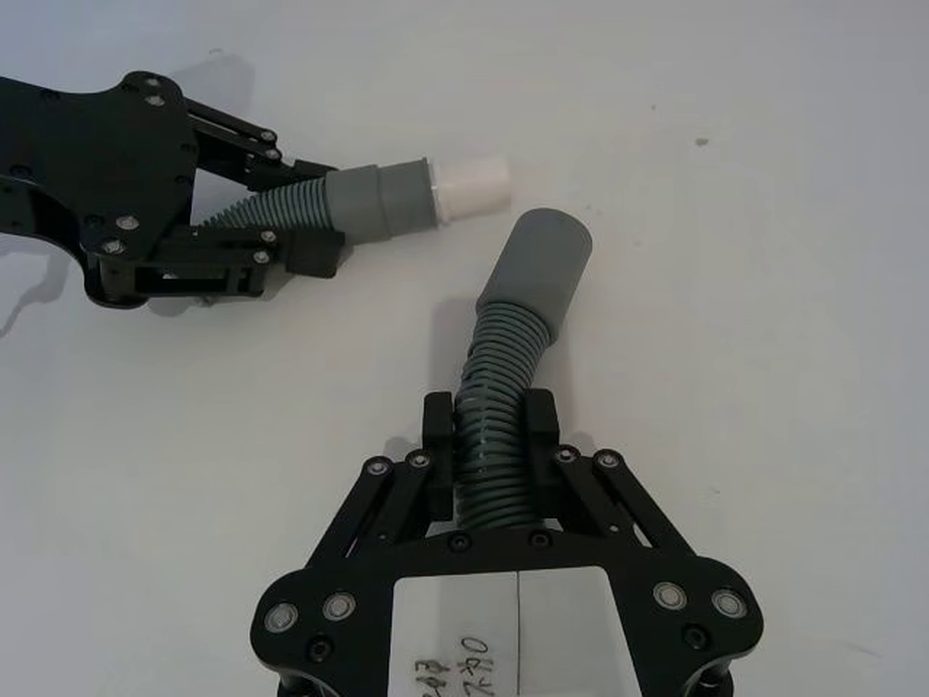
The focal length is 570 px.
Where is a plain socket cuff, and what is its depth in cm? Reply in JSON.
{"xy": [539, 259], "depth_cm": 17.7}
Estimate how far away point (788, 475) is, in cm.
15.4
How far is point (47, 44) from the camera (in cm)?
28.8
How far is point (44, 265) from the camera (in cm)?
22.3
